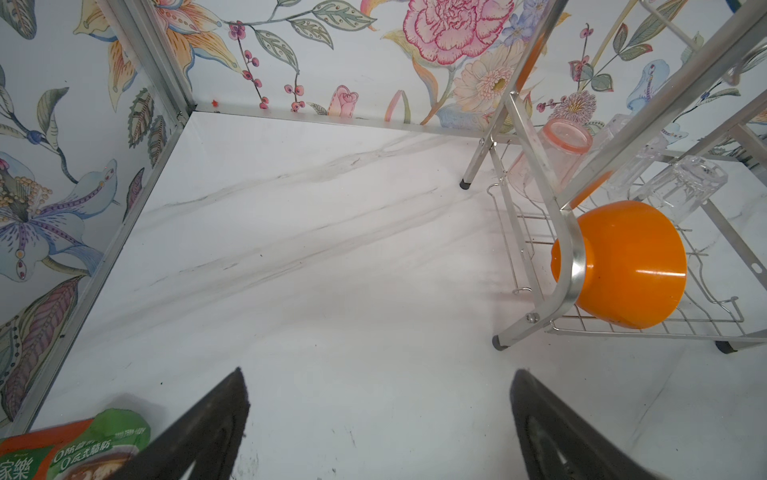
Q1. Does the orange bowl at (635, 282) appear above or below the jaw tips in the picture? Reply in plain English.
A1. In the picture, the orange bowl at (635, 282) is above the jaw tips.

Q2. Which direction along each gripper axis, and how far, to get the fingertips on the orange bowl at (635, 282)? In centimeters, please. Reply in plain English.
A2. Shift 21.3 cm to the right, 4.6 cm down and 11.7 cm forward.

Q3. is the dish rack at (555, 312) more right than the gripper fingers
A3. yes

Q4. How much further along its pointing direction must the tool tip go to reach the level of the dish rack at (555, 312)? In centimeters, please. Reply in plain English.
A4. Roughly 10.7 cm.

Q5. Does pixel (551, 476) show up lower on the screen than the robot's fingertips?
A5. Yes.

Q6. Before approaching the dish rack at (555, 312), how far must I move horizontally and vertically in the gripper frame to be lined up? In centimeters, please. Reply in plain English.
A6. The alignment correction needed for the dish rack at (555, 312) in the gripper's frame is 14.7 cm to the right and 6.6 cm down.

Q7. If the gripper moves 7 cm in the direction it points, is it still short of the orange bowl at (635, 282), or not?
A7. yes

